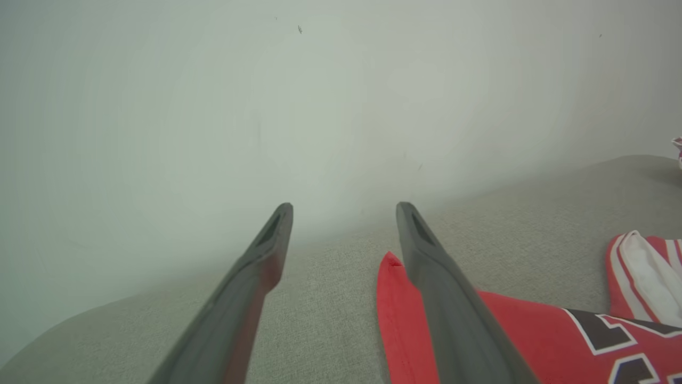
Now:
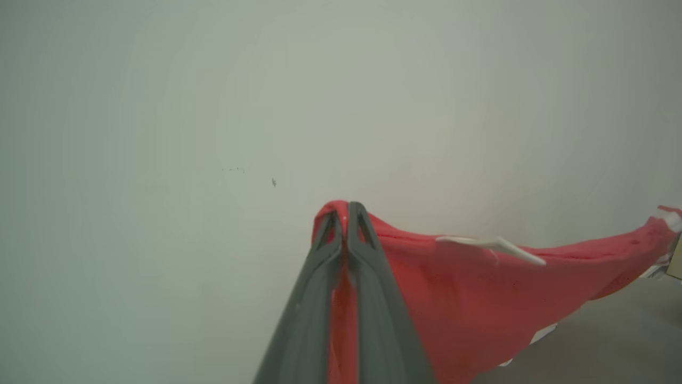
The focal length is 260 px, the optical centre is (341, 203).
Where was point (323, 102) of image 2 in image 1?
out of view
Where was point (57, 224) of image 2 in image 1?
[160, 57]
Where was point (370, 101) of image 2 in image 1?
out of view
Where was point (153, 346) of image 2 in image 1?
[232, 157]
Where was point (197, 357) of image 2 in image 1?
[262, 169]
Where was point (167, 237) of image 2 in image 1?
[233, 70]
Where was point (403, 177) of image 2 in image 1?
[419, 21]
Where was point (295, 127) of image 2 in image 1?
out of view
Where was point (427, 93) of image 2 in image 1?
out of view
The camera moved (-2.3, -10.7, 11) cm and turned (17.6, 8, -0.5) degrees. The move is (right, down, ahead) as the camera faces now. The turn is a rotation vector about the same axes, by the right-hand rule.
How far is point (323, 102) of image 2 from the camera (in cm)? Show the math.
Same point in image 1: out of view, so can't triangulate
Depth ≈ 28.1 cm
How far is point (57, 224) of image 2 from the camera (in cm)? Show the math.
Same point in image 1: (160, 57)
Lens distortion: too large to triangulate
Depth ≈ 21.6 cm
